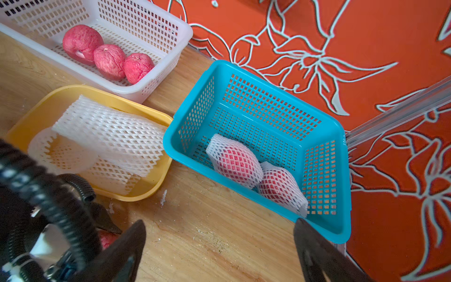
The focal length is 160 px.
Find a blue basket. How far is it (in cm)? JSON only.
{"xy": [232, 105], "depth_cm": 44.6}
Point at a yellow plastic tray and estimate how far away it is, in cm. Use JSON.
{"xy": [43, 115], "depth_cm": 28.0}
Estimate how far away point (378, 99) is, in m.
0.438
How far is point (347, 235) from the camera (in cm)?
25.9
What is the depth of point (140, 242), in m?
0.089
